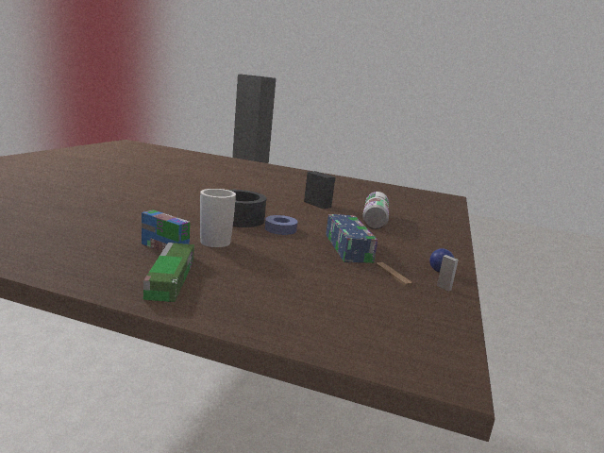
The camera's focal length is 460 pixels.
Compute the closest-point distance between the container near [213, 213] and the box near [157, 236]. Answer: 1.7 inches
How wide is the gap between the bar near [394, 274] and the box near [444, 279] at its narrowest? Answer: 1.5 inches
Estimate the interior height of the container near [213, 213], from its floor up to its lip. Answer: 3.3 inches
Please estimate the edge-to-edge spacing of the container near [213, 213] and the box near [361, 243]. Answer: 7.1 inches
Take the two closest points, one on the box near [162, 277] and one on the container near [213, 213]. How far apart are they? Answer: 2.6 inches
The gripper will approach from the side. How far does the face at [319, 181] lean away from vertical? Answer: 1°
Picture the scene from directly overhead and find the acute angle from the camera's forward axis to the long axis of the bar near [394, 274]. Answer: 27°
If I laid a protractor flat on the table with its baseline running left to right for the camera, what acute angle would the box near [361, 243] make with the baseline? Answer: 80°
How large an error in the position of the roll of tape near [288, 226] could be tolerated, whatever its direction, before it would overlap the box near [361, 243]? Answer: 2.2 inches
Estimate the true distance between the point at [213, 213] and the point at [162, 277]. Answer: 7.5 inches
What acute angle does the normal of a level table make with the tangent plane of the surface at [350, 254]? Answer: 1°
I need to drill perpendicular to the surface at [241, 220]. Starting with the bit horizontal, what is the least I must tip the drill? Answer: 0°
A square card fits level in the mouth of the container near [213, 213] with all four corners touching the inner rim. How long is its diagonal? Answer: 1.9 inches
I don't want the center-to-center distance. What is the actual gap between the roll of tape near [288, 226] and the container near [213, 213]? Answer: 3.6 inches
